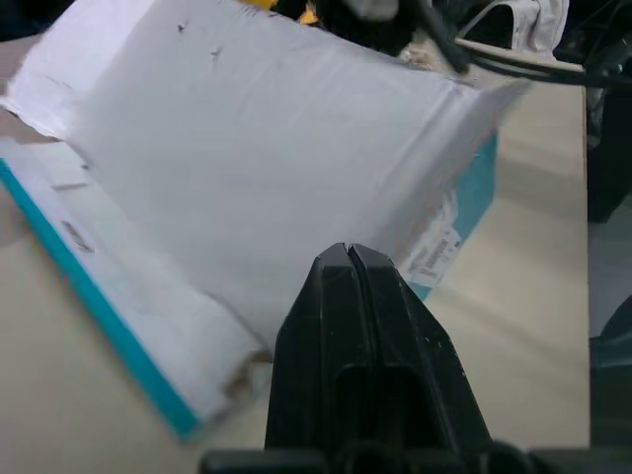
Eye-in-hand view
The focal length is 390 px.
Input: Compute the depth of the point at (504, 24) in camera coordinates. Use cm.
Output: Its depth is about 82.9 centimetres.
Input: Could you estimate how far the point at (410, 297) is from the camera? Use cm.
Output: It's roughly 7.1 centimetres from the lens.
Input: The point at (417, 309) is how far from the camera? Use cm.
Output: The depth is 6.9 centimetres.
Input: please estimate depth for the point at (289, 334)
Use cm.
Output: Somewhere near 6.7 centimetres.
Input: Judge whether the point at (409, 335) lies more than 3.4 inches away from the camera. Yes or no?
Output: no
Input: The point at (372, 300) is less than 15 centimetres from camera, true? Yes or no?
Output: yes
